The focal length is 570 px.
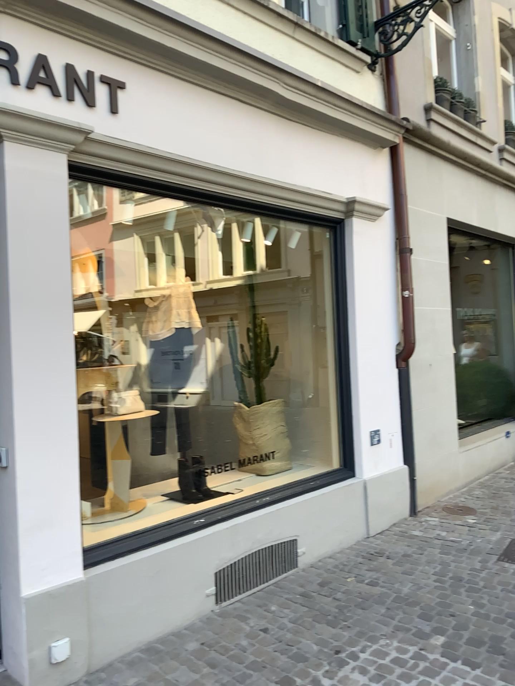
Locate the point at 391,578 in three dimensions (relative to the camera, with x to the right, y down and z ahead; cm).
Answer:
(85, 152, 364)

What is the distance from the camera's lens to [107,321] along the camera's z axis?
181 inches

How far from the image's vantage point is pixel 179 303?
3961 mm

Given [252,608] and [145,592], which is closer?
[145,592]

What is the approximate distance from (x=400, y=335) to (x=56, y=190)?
3.15 meters

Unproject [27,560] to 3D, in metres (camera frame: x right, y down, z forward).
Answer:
(-1.05, 0.99, 2.58)

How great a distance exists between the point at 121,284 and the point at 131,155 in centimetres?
136

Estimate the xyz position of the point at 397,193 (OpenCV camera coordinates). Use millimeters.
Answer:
(1177, -1260, 4855)

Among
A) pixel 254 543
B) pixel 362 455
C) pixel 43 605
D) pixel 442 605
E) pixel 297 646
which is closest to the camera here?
pixel 43 605

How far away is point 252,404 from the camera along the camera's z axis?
4727 millimetres

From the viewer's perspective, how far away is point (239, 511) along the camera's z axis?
359 cm

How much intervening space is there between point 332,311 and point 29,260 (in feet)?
8.48

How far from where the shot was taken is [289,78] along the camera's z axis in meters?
3.71

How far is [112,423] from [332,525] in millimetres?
1763

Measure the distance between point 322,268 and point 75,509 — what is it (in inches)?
119

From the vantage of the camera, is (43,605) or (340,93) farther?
(340,93)

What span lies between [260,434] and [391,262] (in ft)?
5.99

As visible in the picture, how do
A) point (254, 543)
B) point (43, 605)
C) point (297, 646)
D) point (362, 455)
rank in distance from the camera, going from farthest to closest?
point (362, 455) → point (254, 543) → point (297, 646) → point (43, 605)

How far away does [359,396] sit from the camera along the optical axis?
177 inches

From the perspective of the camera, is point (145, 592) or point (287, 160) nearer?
point (145, 592)

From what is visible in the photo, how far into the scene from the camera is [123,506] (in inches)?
145

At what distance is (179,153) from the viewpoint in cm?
329

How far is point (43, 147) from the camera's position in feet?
8.79
